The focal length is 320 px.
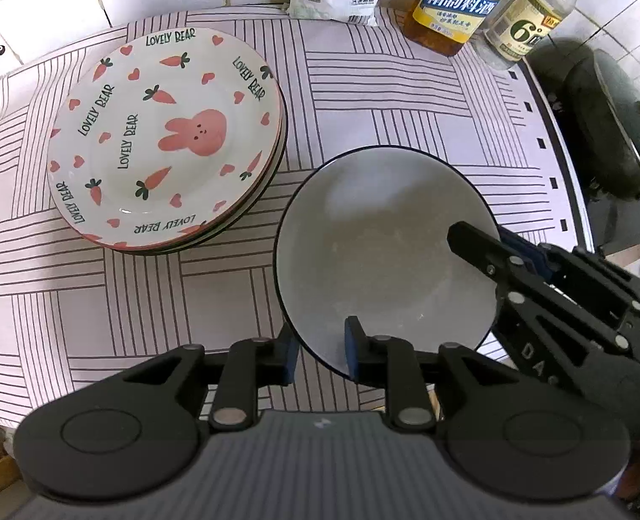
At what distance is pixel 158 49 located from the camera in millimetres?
207

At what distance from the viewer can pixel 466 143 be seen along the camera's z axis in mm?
281

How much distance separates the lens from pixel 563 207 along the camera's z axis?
305mm

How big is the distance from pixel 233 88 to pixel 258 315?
0.186 meters

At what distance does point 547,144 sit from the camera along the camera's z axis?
31.9 cm

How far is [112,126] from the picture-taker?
21.1cm

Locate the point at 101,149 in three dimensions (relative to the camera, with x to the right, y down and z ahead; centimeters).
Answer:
(-18.4, -9.3, 20.6)

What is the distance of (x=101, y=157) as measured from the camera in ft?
0.675

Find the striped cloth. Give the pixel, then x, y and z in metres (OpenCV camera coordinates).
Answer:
(401, 116), at (0.078, -0.136, 0.270)

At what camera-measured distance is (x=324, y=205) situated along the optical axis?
158 millimetres

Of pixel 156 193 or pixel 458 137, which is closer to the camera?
pixel 156 193

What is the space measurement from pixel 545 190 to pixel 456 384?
0.351 m

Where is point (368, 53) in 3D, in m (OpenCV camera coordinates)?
(0.053, -0.222, 0.282)

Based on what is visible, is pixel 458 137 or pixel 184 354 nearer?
pixel 184 354

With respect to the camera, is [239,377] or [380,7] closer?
[239,377]

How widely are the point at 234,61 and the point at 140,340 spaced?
0.240 metres

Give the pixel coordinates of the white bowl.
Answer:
[384,261]

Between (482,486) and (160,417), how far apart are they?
0.213ft

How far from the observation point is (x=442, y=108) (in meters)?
0.285
